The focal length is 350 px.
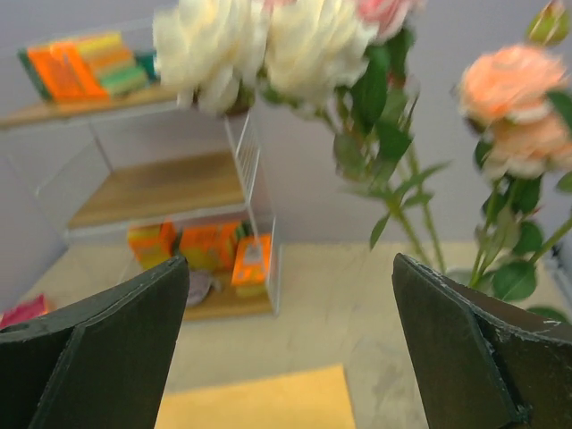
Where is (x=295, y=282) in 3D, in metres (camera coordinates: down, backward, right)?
(0.127, -0.714, 0.004)

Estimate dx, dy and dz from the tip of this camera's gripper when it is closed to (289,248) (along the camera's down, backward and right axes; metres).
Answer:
(0.048, -0.650, -0.008)

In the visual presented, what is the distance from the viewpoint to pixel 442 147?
24.31 inches

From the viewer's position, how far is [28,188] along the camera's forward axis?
85.0cm

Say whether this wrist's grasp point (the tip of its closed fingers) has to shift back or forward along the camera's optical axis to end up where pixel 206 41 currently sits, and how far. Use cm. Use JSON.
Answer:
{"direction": "forward", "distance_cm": 4.1}

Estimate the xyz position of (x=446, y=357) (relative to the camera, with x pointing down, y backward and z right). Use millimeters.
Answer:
(38, -97, 43)

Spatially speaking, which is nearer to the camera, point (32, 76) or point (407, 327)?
point (407, 327)

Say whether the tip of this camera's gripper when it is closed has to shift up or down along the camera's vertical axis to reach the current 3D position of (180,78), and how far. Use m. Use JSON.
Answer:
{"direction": "up", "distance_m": 0.101}

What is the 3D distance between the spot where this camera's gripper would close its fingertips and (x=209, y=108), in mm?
131

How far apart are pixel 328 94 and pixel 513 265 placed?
22.4 cm

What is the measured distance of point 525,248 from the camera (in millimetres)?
303

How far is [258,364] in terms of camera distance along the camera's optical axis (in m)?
0.58

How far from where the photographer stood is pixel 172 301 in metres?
0.13

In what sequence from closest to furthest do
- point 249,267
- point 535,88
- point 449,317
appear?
1. point 449,317
2. point 535,88
3. point 249,267

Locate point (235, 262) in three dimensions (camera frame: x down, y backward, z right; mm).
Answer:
(85, -704, -115)

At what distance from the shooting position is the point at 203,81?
20.7cm

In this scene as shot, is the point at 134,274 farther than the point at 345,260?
Yes

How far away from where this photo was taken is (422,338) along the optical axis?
11.5 cm

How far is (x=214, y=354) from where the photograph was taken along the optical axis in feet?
2.00

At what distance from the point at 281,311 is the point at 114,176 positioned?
0.41 metres

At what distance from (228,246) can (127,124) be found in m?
0.32

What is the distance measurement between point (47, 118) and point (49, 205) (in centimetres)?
52.2

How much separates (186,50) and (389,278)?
1.925ft

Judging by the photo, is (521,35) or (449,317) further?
(521,35)

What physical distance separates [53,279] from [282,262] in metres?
0.57

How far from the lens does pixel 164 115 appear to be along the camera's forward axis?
0.68 m

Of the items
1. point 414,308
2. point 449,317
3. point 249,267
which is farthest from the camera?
point 249,267
